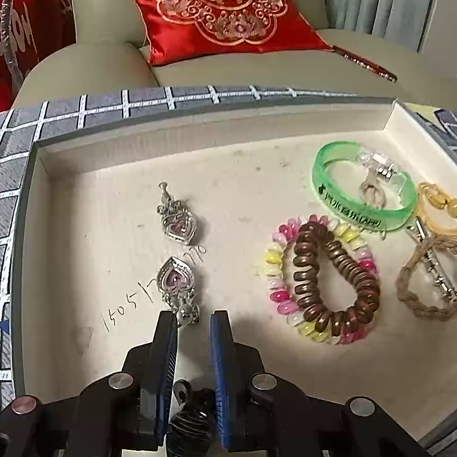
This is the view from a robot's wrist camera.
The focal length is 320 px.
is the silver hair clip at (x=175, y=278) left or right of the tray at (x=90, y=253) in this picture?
Right.

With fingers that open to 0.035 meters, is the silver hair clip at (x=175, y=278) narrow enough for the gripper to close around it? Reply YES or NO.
YES.

